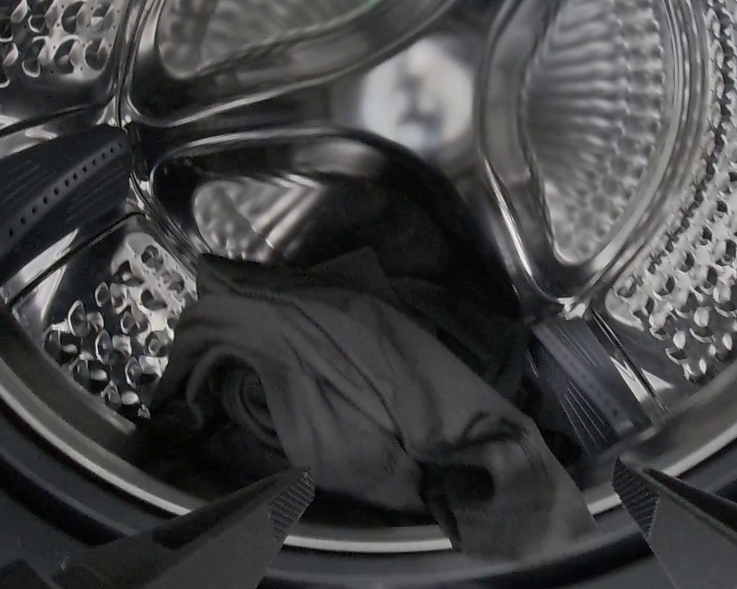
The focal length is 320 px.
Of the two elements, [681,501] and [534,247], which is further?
[534,247]

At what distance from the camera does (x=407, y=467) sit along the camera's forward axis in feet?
0.43

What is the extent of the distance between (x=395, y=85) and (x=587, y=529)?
263 mm

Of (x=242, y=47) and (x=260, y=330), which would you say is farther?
(x=242, y=47)

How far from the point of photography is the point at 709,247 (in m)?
0.17

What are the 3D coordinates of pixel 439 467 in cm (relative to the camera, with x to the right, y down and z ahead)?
(2.9, 7.8, 13.0)

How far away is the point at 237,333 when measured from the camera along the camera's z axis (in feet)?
0.45

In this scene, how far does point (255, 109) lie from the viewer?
0.22 m

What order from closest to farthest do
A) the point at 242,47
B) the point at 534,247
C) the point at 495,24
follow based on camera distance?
the point at 495,24
the point at 242,47
the point at 534,247

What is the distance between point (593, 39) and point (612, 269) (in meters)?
0.22

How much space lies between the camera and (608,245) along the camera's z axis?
258 mm

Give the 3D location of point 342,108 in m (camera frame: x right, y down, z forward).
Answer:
(-0.023, -0.126, 0.205)

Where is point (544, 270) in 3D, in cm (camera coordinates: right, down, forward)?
(16.7, -2.5, 27.6)

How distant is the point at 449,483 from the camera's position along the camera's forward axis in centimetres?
12.2

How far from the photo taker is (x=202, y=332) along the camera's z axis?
14.3 centimetres

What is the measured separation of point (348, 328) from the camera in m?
0.14

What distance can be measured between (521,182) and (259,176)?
0.698 feet

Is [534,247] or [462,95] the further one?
[534,247]

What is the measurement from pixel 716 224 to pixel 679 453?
22.1 centimetres

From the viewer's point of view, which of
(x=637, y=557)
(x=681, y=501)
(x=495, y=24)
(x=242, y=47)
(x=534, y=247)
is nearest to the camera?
(x=681, y=501)

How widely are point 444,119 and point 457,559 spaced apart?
245 mm

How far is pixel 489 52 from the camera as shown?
0.17 meters

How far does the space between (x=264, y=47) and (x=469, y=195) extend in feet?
0.61
